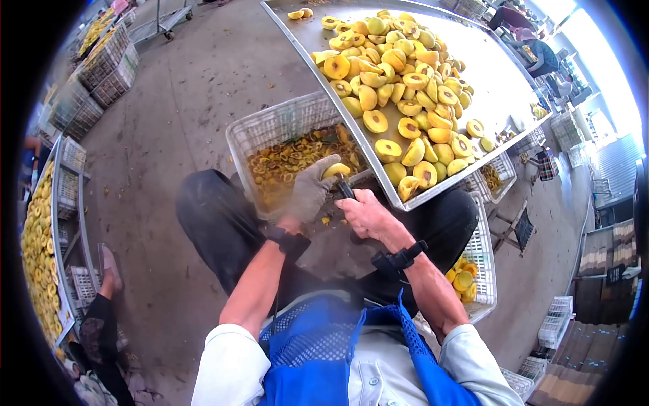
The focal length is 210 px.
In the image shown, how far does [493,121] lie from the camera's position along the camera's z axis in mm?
664

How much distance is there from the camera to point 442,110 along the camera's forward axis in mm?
490

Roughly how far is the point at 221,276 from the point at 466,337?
1.478ft

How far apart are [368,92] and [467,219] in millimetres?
395

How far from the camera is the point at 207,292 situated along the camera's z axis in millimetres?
702

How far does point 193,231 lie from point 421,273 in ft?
1.414

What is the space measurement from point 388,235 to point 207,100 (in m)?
1.151

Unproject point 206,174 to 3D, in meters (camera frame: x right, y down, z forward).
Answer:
(-0.243, -0.065, 0.338)

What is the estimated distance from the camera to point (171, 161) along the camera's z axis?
0.791 m

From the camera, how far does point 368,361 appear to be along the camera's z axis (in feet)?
0.732

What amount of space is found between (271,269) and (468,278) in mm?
799

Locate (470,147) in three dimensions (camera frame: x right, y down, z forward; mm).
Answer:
(411, -184, 509)

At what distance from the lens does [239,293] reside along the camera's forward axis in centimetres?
30.4

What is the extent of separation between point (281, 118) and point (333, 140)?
0.935 ft

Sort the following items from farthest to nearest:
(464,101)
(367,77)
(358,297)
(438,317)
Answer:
(464,101) → (367,77) → (358,297) → (438,317)

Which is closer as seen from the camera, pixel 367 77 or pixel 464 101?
pixel 367 77

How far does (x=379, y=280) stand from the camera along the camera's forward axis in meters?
0.473

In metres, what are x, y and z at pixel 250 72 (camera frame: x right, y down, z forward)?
(-0.488, -0.790, 0.949)

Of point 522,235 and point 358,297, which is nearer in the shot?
point 358,297

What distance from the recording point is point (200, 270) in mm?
724

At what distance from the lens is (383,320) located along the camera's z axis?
1.127 feet

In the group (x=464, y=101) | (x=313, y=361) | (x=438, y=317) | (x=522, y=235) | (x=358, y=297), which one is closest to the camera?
(x=313, y=361)

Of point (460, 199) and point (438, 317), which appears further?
point (460, 199)
